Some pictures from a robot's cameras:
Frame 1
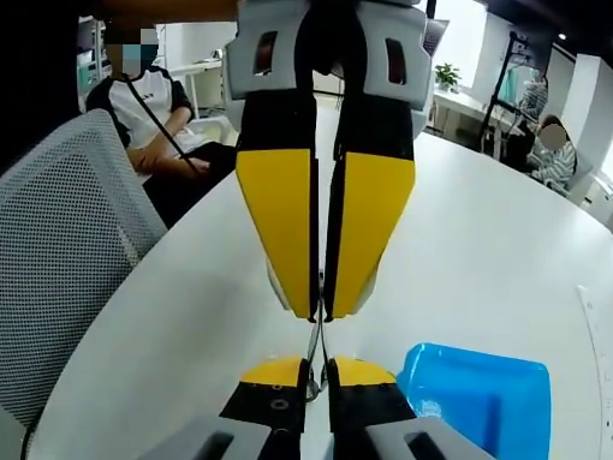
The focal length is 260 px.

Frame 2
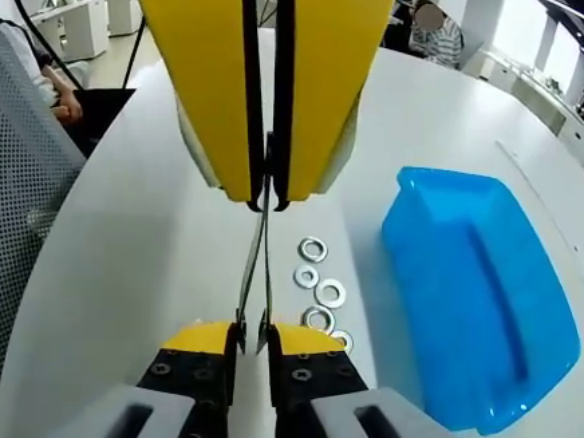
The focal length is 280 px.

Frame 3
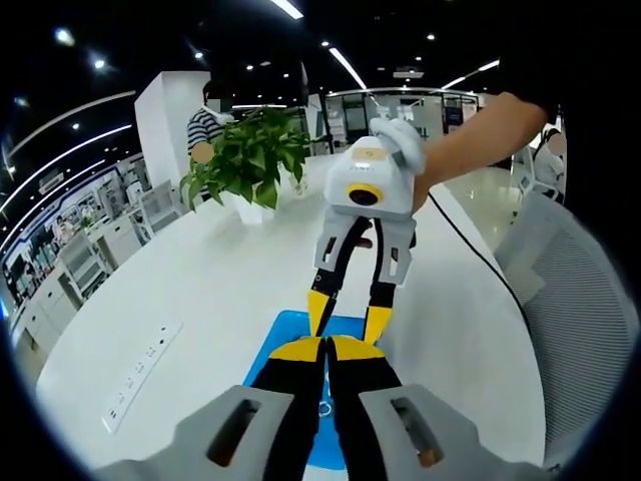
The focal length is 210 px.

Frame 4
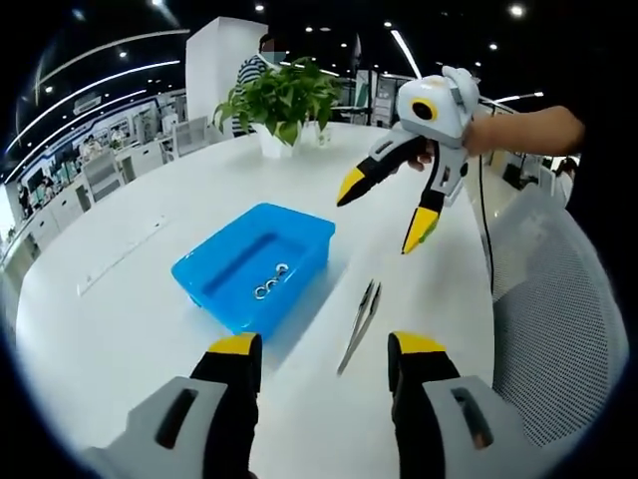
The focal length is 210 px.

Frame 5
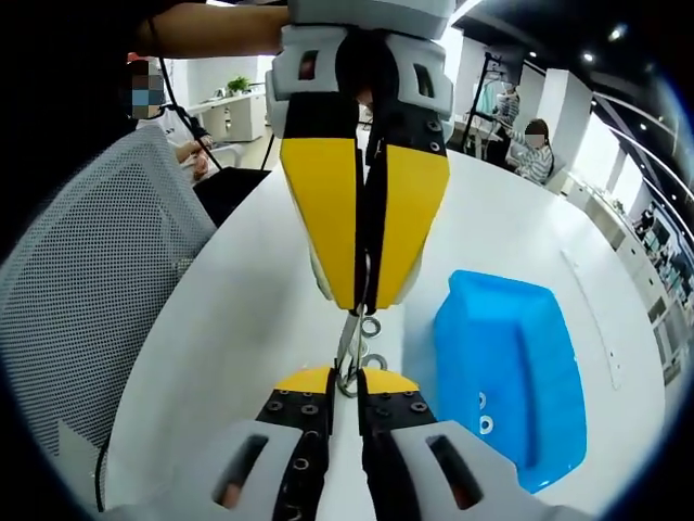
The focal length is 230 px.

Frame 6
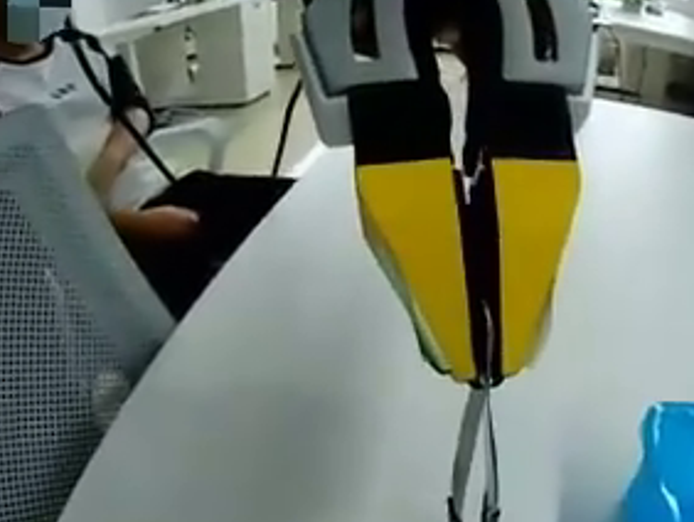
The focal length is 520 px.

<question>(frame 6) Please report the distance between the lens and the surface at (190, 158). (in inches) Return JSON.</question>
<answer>{"estimate_in": 42.6}</answer>
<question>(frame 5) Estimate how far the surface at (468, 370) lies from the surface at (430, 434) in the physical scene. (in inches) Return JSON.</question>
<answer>{"estimate_in": 2.9}</answer>
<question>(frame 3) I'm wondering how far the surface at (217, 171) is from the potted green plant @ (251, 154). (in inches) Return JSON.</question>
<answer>{"estimate_in": 4.5}</answer>
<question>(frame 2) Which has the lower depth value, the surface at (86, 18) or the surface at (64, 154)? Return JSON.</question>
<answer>{"estimate": "surface at (64, 154)"}</answer>
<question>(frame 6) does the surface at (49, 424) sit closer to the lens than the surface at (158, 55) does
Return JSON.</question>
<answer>{"estimate": true}</answer>
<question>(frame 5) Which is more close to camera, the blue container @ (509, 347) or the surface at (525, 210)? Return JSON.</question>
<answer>{"estimate": "blue container @ (509, 347)"}</answer>
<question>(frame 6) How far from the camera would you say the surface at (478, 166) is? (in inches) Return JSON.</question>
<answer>{"estimate_in": 4.5}</answer>
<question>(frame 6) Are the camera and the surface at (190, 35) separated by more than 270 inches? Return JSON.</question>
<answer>{"estimate": false}</answer>
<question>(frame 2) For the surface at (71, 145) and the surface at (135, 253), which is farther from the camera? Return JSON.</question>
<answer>{"estimate": "surface at (71, 145)"}</answer>
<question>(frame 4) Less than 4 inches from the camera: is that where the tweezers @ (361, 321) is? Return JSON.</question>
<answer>{"estimate": false}</answer>
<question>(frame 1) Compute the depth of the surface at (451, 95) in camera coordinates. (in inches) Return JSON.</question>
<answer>{"estimate_in": 78.3}</answer>
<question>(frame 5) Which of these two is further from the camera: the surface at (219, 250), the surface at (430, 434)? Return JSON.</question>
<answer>{"estimate": "surface at (219, 250)"}</answer>
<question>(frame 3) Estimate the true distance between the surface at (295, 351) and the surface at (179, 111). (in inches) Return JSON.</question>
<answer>{"estimate_in": 134.7}</answer>
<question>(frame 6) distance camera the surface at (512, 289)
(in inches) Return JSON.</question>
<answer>{"estimate_in": 4.0}</answer>
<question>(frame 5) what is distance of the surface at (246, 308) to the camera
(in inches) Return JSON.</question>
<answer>{"estimate_in": 7.0}</answer>
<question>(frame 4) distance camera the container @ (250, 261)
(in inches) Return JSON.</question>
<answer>{"estimate_in": 10.7}</answer>
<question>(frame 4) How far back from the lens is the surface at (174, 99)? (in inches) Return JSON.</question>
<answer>{"estimate_in": 130.3}</answer>
